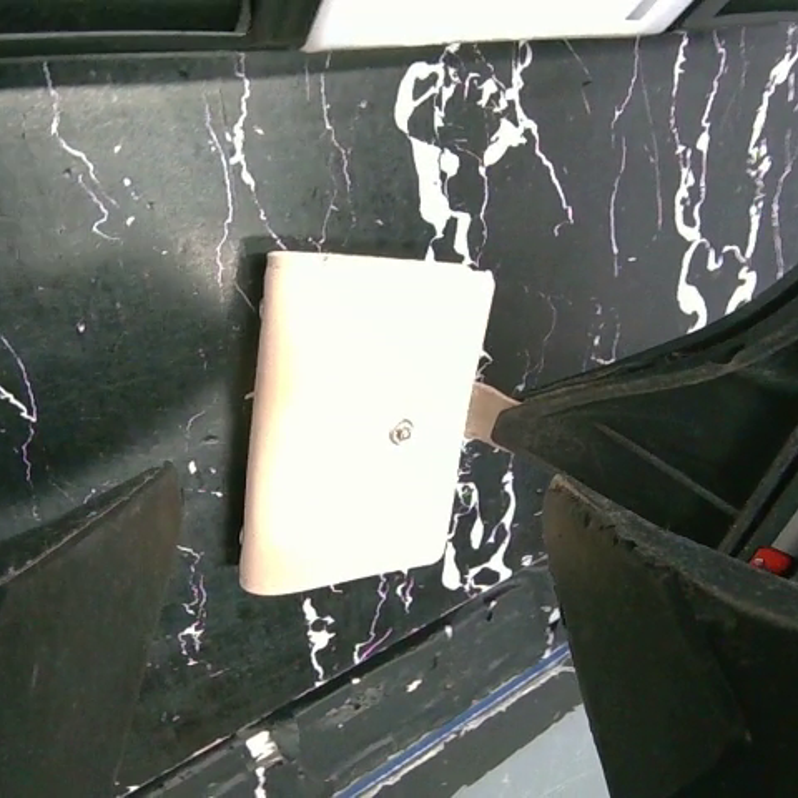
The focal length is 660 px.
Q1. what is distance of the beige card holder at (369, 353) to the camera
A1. 19.5 centimeters

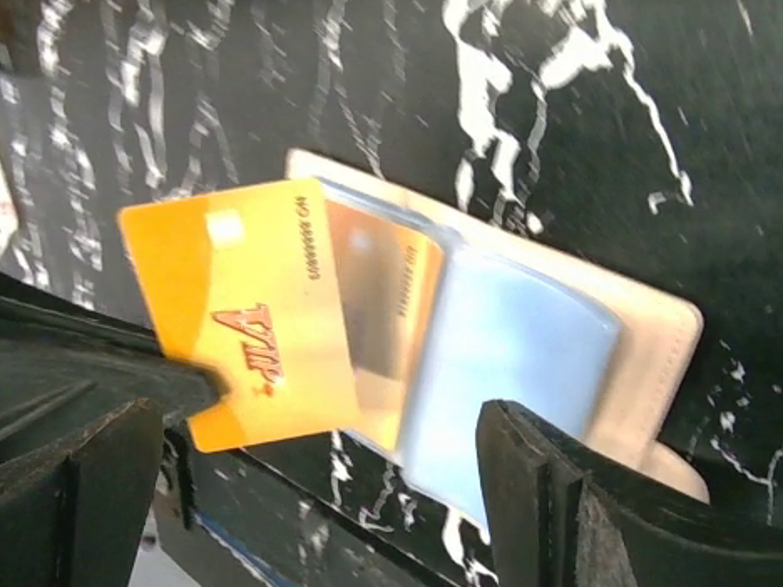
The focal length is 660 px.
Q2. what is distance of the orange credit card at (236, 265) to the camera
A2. 18.0 centimeters

